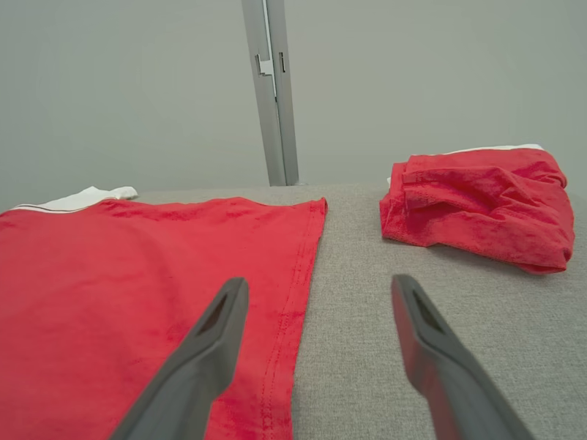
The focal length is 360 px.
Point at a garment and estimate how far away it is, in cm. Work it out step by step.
Position in the image: (473, 199)
Edges: (391, 174), (573, 218)
Span in the image = √((573 - 391)² + (218 - 174)²) = 187 px
Physical span ≈ 16.7 cm
Distance = focal length · physical span / span in the image = 360 · 16.7 / 187 = 32.1 cm
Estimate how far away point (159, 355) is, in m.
0.24
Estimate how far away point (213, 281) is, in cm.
29.5
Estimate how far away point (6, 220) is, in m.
0.42
